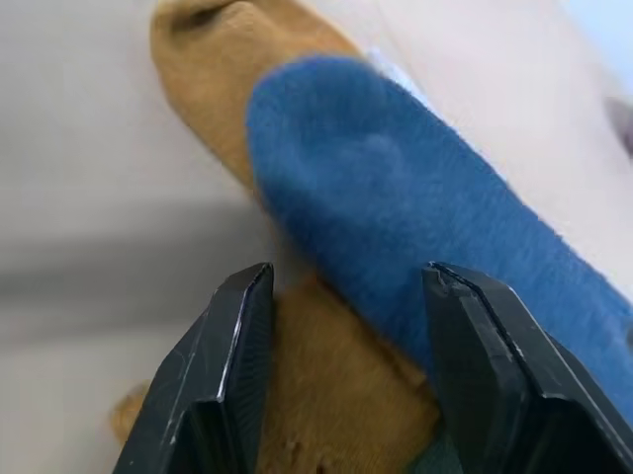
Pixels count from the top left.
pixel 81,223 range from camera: 3.8 in.
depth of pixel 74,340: 3.3 in.
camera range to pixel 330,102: 4.3 in.
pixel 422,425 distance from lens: 3.7 in.
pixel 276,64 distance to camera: 4.6 in.
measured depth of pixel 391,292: 3.8 in.
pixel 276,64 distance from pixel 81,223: 2.8 in.
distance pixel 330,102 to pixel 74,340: 3.4 in.
